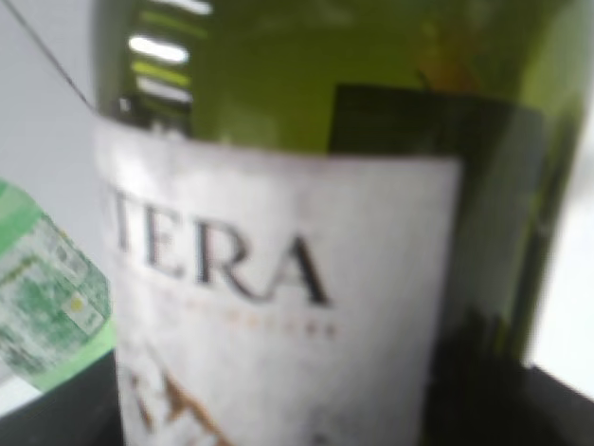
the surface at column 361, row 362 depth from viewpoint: 6 centimetres
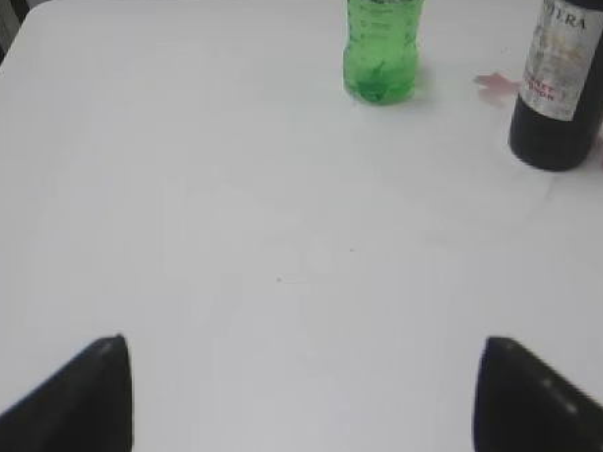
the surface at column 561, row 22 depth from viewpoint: 44 centimetres
